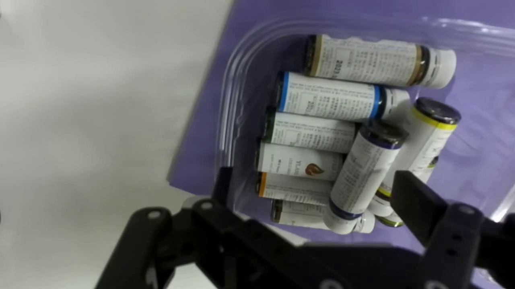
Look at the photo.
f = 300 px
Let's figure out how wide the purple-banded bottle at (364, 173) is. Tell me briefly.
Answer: About 2.3 cm, judging by the image.
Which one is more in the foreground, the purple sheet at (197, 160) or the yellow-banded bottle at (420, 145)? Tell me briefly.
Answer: The yellow-banded bottle.
